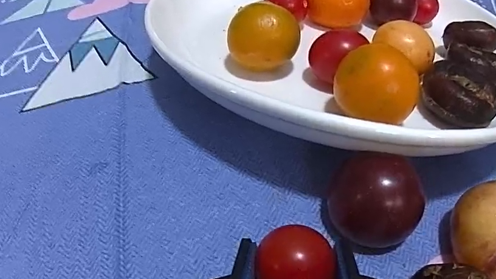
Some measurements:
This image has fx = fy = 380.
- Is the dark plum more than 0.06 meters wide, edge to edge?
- No.
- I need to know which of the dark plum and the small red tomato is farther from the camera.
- The dark plum.
